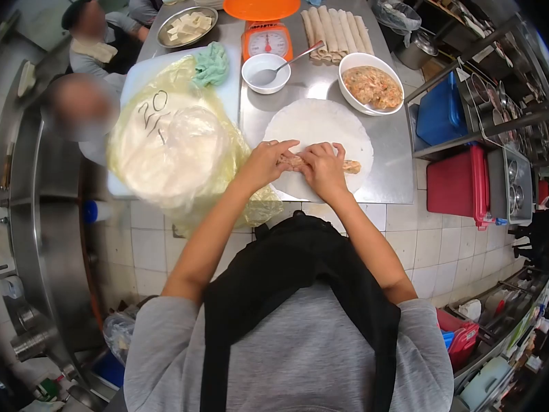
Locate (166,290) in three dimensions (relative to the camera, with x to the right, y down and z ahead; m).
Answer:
(-0.167, 0.132, 0.279)

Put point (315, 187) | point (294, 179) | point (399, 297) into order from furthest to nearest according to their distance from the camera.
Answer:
1. point (294, 179)
2. point (315, 187)
3. point (399, 297)

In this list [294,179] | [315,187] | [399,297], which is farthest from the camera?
[294,179]

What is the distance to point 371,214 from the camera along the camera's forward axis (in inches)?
52.55

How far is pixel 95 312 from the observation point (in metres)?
1.075

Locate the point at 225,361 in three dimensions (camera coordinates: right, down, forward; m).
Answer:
(-0.048, 0.159, 0.167)

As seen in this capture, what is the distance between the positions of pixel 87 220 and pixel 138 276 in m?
0.583

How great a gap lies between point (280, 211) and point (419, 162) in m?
1.444

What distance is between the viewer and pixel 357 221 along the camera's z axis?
0.354m

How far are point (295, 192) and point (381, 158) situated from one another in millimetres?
231

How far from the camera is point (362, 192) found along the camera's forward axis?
17.79 inches

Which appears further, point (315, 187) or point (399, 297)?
point (315, 187)

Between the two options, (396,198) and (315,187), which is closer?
(315,187)

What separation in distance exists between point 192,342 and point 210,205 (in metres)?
0.275

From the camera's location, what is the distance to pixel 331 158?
1.256 ft

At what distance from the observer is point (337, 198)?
0.371 m

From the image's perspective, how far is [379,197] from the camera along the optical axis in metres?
0.454

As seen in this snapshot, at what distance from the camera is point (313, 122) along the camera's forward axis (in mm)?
446

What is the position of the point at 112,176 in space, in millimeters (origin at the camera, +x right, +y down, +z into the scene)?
(-399, -74, 402)

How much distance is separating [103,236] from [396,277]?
1.793 meters

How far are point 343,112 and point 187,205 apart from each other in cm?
40.6

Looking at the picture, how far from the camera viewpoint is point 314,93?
1.092 metres

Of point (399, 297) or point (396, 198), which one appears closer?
point (399, 297)
